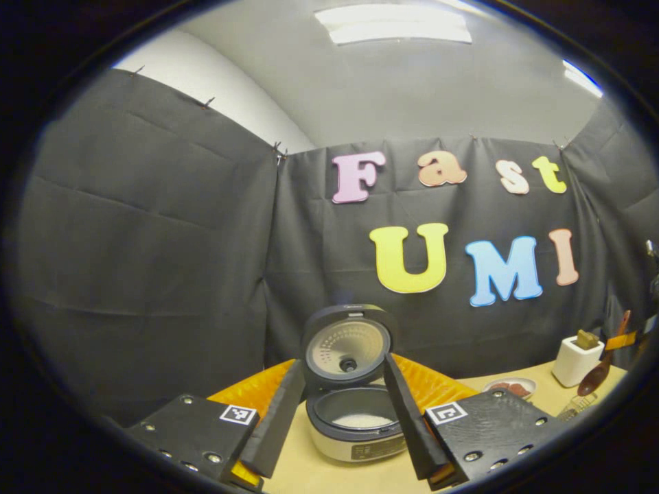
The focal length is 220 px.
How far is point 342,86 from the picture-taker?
6.788 ft

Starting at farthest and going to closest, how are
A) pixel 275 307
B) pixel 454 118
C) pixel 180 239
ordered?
pixel 454 118, pixel 275 307, pixel 180 239

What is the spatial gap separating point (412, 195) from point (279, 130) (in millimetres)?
2377

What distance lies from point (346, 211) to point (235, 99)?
6.753 feet

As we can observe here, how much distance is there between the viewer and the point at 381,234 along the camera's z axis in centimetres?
99.7

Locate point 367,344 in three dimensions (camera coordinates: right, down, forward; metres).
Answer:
(0.093, 0.279, 0.494)

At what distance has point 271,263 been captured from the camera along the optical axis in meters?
1.13

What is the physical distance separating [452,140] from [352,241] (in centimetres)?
97.2

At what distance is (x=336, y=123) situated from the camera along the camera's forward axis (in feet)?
9.32

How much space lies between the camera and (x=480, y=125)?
201.3 centimetres

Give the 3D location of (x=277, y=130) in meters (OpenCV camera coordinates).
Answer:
(-0.714, -1.765, 2.481)

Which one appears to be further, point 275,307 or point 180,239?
point 275,307

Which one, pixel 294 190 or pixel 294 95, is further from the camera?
pixel 294 95

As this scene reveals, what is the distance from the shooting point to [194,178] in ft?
2.66

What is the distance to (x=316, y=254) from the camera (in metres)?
1.09

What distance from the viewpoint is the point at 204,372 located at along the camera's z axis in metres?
0.64

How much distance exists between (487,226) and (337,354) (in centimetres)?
89.8

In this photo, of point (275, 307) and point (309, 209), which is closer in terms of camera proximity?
point (275, 307)

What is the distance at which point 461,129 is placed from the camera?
2.25 m

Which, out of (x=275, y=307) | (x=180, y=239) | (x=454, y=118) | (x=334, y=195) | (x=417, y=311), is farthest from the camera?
(x=454, y=118)

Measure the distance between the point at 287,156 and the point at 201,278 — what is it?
1.10 meters

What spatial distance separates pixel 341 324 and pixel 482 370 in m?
0.78

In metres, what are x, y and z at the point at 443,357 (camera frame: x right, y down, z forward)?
(0.477, 0.539, 0.731)
